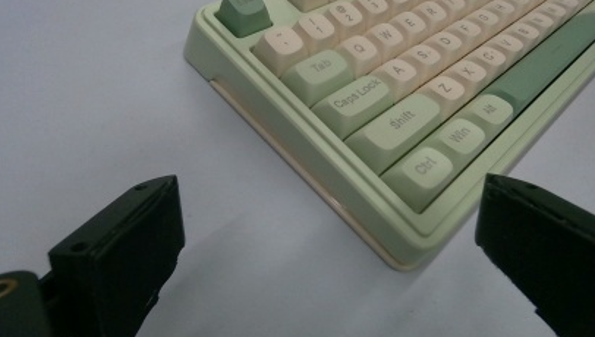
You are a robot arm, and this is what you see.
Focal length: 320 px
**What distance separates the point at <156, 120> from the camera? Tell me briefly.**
It's 14.5 cm away.

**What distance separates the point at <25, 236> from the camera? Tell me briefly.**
It's 11.1 cm away.

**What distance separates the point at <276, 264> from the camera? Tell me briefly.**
It's 11.5 cm away.

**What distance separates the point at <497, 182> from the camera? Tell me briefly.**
It's 8.0 cm away.

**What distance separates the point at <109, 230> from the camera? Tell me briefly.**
It's 6.1 cm away.

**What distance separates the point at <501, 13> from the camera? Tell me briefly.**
It's 17.4 cm away.

